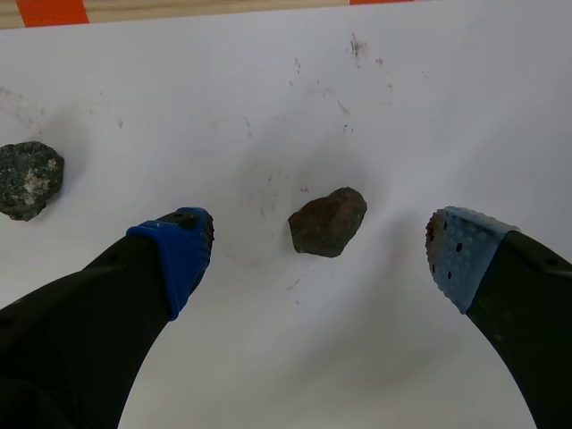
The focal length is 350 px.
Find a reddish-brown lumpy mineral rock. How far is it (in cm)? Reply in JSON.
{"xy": [328, 222], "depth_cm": 11.7}
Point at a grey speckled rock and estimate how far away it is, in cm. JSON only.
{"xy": [29, 179], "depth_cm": 11.0}
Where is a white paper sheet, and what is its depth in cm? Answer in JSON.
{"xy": [420, 107], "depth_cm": 12.0}
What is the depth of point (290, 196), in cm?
13.1
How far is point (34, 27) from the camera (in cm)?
10.9
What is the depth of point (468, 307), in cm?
10.2
